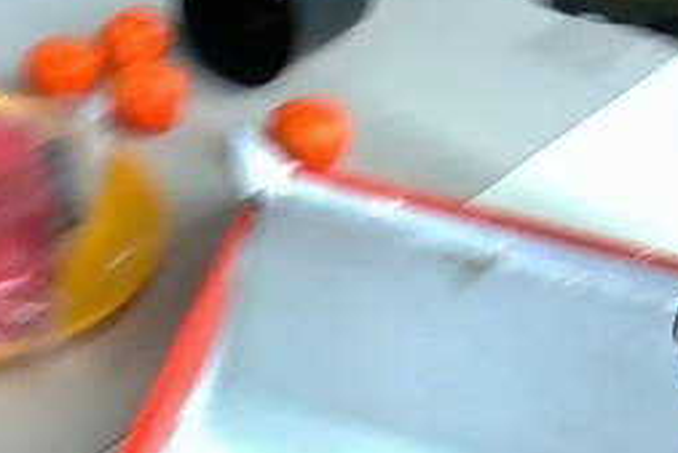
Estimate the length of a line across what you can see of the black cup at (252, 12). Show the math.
Actual size ~ 10.5 cm
Edges: (183, 16), (365, 6)
Apparent size = sqrt((365 - 183)**2 + (16 - 6)**2) = 182 px
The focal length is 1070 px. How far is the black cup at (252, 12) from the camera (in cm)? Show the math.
Depth = focal length * actual size / apparent size = 1070 * 10.5 / 182 = 61.7 cm
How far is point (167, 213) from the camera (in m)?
0.49
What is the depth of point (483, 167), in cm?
56.7
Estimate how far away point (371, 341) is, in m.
0.35
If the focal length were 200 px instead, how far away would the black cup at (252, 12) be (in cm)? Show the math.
Depth = focal length * actual size / apparent size = 200 * 10.5 / 182 = 11.5 cm
